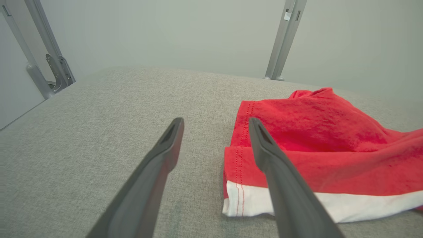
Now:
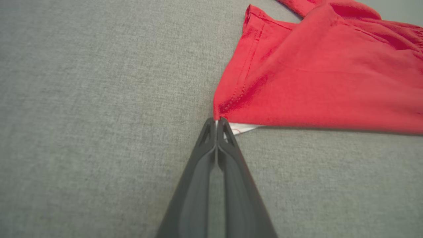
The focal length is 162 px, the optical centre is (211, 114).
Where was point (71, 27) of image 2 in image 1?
[121, 163]
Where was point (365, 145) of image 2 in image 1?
out of view
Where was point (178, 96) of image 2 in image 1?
[193, 231]
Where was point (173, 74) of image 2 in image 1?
[190, 208]
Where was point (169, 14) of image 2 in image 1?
[189, 142]
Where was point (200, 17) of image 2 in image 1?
[213, 141]
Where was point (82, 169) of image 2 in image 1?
out of view
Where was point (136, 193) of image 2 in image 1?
out of view
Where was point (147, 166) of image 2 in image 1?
out of view
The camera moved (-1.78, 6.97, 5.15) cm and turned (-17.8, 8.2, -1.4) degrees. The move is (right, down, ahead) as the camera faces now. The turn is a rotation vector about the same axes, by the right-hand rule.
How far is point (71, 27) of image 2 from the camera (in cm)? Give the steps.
Same point in image 1: (121, 163)
Lens distortion: too large to triangulate
Estimated depth ≈ 12.8 cm
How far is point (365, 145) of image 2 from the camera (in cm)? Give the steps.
Same point in image 1: out of view, so can't triangulate
Estimated depth ≈ 12.3 cm
